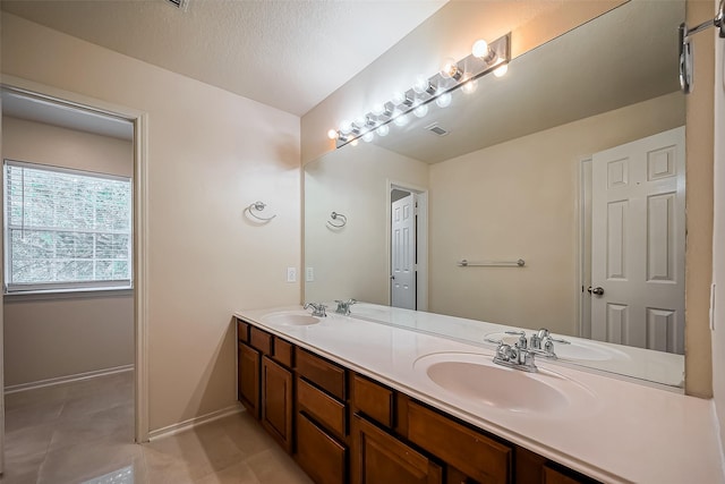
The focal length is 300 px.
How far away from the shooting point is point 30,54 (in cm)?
161

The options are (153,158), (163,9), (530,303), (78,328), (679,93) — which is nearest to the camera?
(679,93)

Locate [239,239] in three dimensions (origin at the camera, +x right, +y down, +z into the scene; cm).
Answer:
(-96, -2, 230)

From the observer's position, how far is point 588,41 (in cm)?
110

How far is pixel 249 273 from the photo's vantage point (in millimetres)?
2354

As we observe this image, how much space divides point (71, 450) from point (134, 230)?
138 cm

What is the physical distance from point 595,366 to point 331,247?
1.77m

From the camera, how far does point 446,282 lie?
1.58 m

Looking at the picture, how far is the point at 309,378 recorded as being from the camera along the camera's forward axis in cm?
146

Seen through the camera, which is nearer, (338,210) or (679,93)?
(679,93)

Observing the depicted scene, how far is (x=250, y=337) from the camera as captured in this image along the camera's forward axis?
6.74 ft

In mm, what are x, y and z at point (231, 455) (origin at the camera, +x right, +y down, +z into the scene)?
(-788, 1282, 1782)

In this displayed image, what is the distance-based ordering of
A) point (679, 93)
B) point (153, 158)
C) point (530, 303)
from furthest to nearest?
1. point (153, 158)
2. point (530, 303)
3. point (679, 93)

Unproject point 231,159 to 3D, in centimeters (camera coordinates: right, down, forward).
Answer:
(-101, -64, 228)

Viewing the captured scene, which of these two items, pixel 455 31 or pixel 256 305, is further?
pixel 256 305

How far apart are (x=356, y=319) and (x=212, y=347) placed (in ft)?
3.62

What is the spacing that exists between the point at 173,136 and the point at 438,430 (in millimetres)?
2312

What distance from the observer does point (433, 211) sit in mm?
1641

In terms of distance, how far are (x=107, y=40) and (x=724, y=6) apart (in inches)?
101

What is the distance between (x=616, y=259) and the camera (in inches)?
41.3

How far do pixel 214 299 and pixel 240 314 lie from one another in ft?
0.71

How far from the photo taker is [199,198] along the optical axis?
214 cm
